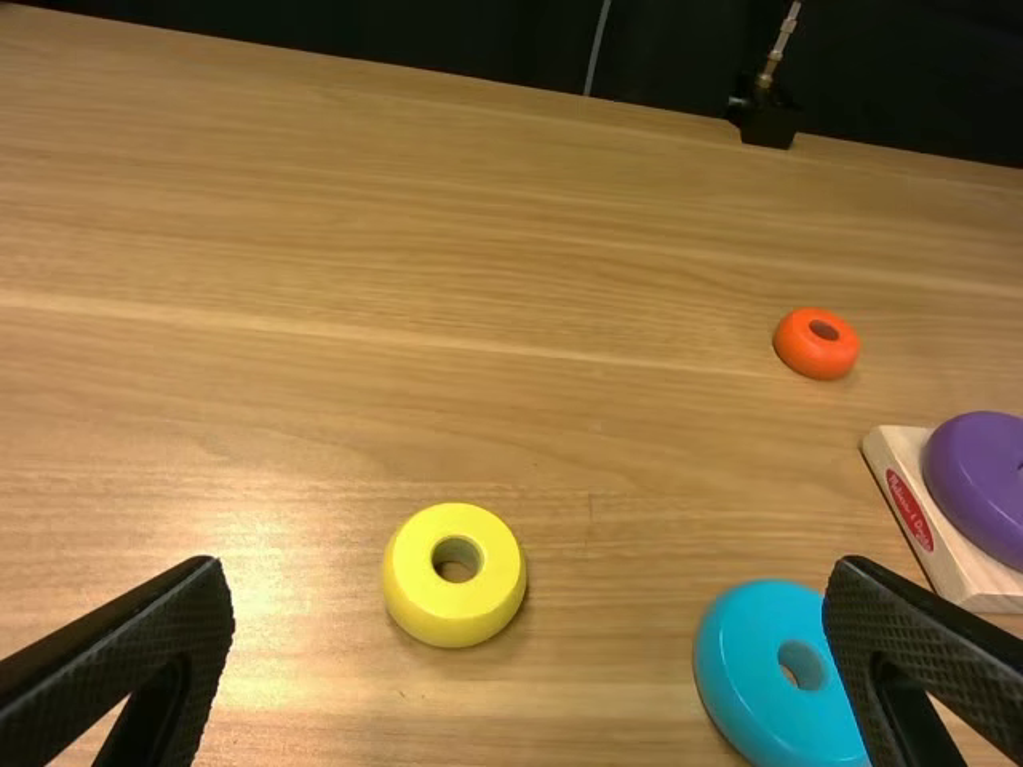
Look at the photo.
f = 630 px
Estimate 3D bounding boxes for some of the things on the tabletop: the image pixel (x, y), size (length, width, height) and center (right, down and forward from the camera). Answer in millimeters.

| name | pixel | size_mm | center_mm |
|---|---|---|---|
| yellow ring | [437, 612] | [44, 44, 21] | [-20, 66, 210] |

